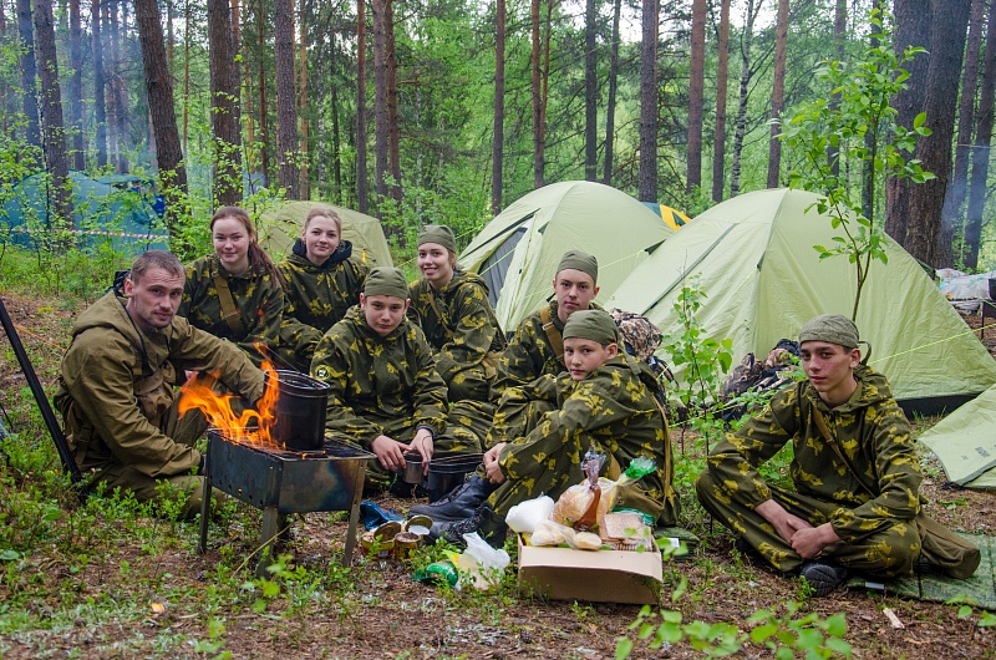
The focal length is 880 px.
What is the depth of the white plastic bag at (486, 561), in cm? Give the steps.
Endpoints: (476, 531), (476, 589)
Real span ≈ 26.4 cm
Span in the image = 589 − 531 = 58 px
Distance = focal length × real span ÷ span in the image = 880 × 26.4 ÷ 58 = 400.6 cm
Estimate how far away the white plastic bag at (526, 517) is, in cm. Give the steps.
Endpoints: (510, 529), (551, 498)
Real span ≈ 23.4 cm
Span in the image = √((551 − 510)² + (529 − 498)²) = 51 px
Distance = focal length × real span ÷ span in the image = 880 × 23.4 ÷ 51 = 403.8 cm
